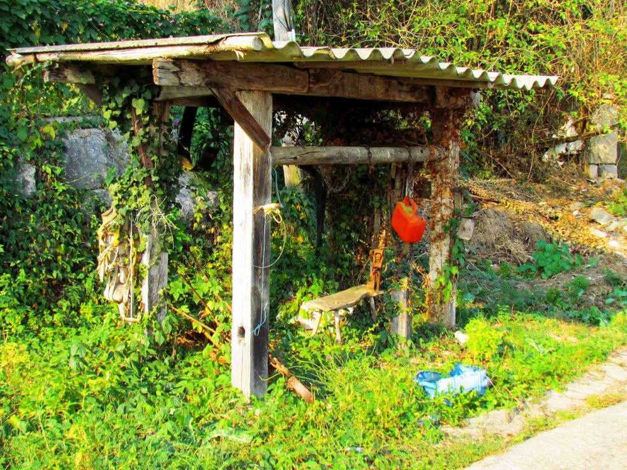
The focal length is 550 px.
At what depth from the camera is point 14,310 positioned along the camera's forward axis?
5896 millimetres

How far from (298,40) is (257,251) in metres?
8.00

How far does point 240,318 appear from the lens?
4.21m

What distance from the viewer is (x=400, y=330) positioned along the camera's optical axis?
589 cm

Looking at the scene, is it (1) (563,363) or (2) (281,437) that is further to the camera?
(1) (563,363)

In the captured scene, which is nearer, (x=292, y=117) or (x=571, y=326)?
(x=292, y=117)

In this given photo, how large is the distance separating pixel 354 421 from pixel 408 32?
8.22m

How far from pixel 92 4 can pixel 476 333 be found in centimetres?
646

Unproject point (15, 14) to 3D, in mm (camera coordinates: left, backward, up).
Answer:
(3518, -6557, 2607)

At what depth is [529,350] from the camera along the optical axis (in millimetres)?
5815

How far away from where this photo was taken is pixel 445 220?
6.07 m

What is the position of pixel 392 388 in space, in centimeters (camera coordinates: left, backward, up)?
(-64, -451, -125)

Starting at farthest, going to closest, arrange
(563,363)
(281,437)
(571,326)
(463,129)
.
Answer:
(463,129) > (571,326) > (563,363) > (281,437)

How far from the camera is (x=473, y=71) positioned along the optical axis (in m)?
4.69

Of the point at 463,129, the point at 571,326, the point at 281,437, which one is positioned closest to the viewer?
the point at 281,437

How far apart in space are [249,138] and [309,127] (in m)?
2.44

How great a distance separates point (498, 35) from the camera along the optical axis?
406 inches

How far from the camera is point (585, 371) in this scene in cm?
569

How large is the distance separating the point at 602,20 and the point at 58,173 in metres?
9.78

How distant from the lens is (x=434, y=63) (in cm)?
418

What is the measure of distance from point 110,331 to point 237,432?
161 centimetres

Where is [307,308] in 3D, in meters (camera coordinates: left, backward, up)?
(0.06, -5.72, -0.76)

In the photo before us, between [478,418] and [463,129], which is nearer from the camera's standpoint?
[478,418]
